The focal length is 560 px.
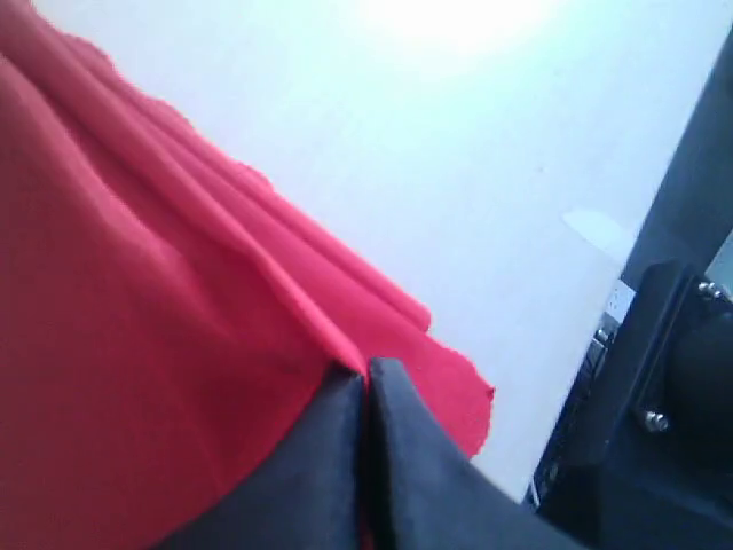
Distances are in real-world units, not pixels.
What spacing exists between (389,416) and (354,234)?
0.146 m

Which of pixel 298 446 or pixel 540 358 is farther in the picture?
pixel 540 358

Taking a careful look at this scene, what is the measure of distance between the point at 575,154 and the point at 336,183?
0.417 ft

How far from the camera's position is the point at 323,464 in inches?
3.01

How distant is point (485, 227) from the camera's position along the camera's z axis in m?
0.255

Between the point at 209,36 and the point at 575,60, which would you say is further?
the point at 575,60

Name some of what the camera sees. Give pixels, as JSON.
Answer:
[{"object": "red cloth", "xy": [136, 287]}]

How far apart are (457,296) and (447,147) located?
0.223ft

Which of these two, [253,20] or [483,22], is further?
[483,22]

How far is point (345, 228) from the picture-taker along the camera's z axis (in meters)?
0.231

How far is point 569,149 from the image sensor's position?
281 mm

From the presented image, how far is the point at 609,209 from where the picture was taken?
0.932ft

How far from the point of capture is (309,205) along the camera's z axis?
228 millimetres

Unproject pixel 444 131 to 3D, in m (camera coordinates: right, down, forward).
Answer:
(0.037, -0.054, 0.257)

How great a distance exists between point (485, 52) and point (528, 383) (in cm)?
15.6

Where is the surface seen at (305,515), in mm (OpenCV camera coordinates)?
(-7, 30, 64)

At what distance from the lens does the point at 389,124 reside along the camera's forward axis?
0.249m

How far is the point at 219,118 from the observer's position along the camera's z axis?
221 millimetres
